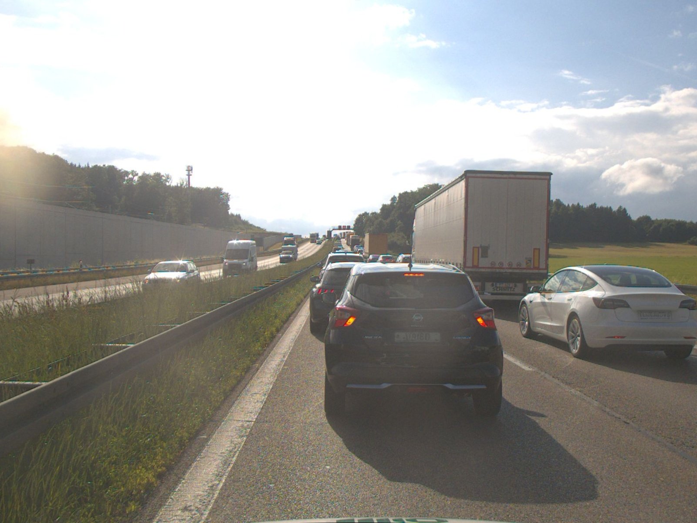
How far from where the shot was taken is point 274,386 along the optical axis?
8411mm

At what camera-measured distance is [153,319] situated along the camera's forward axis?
788 cm

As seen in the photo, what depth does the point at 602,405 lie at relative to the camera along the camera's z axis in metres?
7.48

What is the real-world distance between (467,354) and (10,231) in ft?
176

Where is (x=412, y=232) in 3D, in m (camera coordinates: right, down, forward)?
(3.37, -1.43, 36.94)

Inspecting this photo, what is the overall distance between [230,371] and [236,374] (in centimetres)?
21

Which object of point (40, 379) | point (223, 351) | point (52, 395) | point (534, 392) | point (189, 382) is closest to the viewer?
point (52, 395)

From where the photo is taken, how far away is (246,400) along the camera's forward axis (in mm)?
7544

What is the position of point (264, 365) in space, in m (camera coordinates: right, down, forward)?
(-1.20, 1.41, 10.09)

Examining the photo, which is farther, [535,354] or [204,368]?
[535,354]

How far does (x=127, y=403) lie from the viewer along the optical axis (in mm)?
5843

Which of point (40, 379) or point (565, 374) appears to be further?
point (565, 374)

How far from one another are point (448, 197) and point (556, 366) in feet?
48.2

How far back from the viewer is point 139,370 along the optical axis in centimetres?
635

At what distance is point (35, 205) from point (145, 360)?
56.3 m

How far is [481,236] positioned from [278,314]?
7.23m

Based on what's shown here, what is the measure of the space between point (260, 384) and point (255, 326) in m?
4.06

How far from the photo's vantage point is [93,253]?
7126cm

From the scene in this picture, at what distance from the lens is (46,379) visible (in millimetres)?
4779

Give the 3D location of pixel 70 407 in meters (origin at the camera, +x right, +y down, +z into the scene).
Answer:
(-1.87, 0.94, 4.76)

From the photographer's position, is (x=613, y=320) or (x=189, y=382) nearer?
(x=189, y=382)

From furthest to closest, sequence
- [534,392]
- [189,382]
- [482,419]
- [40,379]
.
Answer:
[534,392] > [189,382] > [482,419] > [40,379]

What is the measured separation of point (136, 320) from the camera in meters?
8.76
